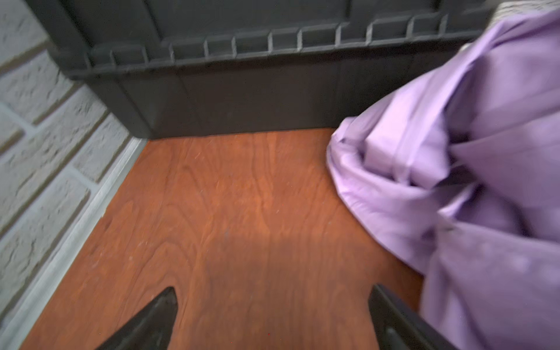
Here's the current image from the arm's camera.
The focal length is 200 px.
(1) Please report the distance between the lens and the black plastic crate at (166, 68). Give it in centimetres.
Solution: 19.5 centimeters.
